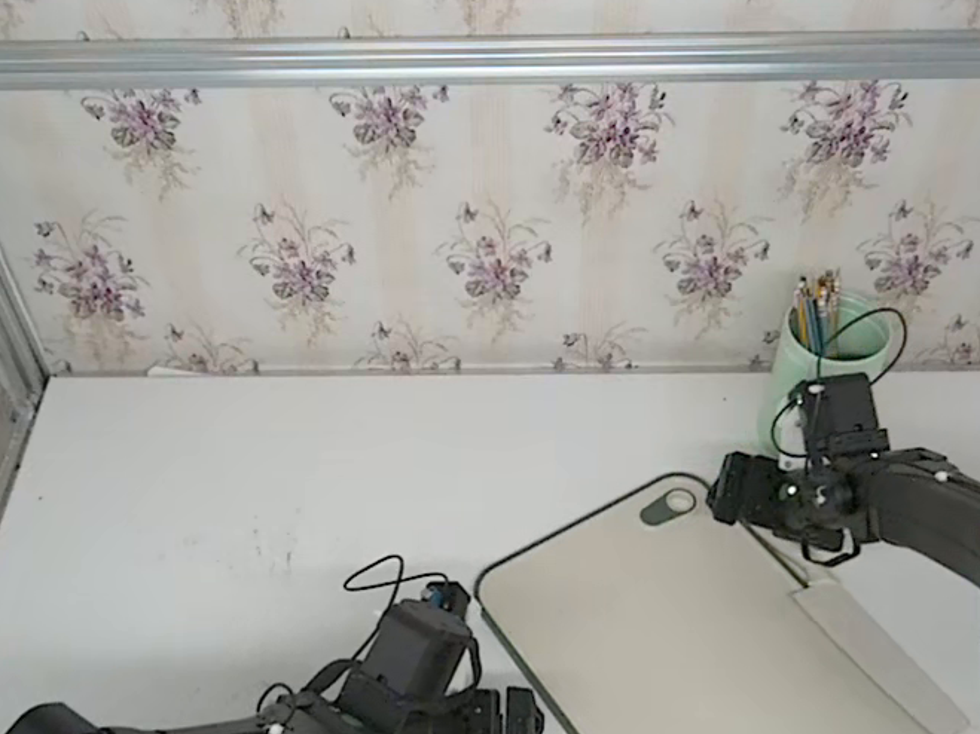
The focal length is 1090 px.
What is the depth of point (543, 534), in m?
1.080
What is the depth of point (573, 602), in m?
1.026
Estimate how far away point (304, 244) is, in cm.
115.3
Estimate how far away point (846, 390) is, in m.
0.889
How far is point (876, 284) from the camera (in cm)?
119.9
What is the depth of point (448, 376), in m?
1.261
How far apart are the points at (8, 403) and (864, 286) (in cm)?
96.8
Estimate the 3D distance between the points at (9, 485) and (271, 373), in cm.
30.2
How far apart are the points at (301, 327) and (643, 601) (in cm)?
49.9
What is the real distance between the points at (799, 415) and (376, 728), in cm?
44.7
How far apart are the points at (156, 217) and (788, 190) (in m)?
0.650
